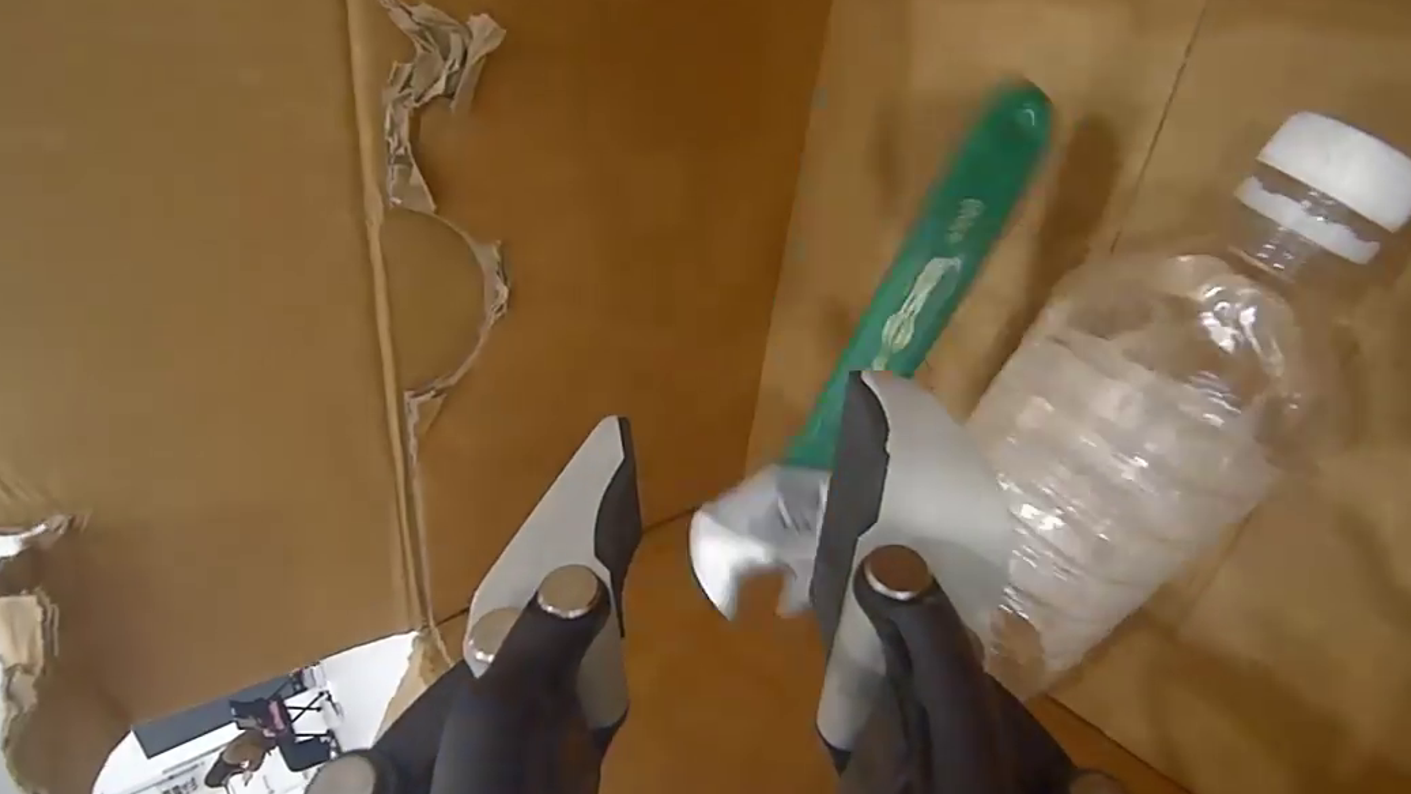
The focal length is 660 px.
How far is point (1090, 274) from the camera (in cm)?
17.3
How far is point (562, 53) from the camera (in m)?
0.169
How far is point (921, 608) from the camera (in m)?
0.078
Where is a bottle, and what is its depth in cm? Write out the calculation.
Pixel: (1170, 380)
Opposite edges: (1080, 269), (1270, 488)
Size in pixels = √((1270 − 1080)² + (488 − 269)²) = 290 px
Actual size ≈ 7.5 cm
Distance from the camera = focal length × actual size ÷ size in pixels = 660 × 7.5 ÷ 290 = 17.1 cm
